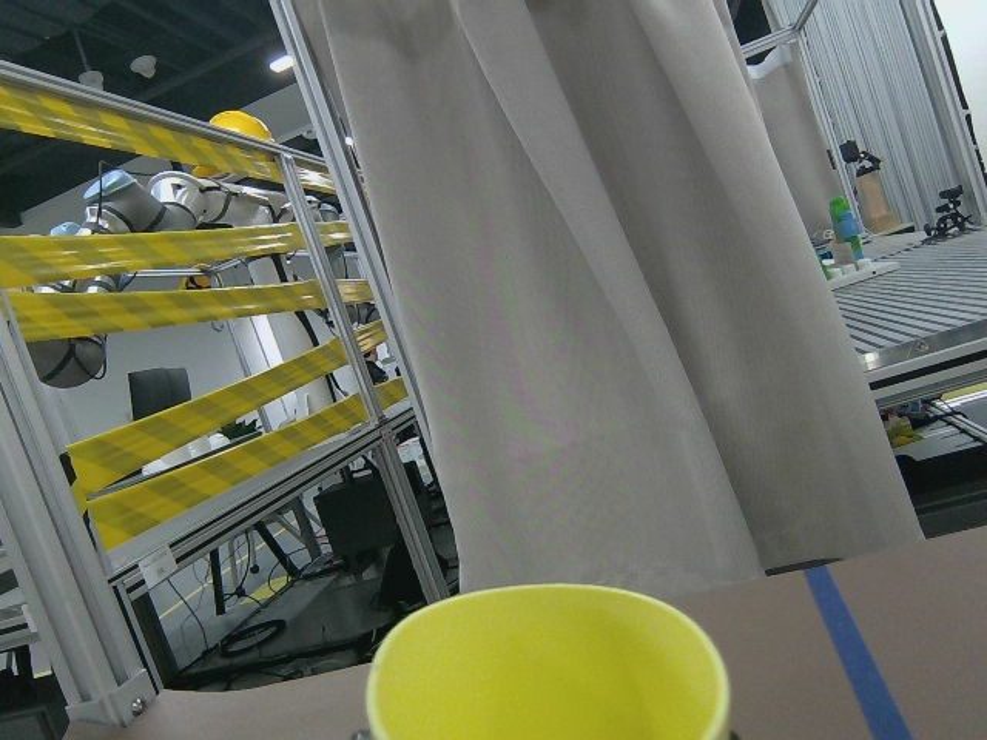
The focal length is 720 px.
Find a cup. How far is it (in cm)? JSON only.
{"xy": [518, 662], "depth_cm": 17.7}
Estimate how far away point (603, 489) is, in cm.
92.8
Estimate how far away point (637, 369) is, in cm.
86.7
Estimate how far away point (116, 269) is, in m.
1.457
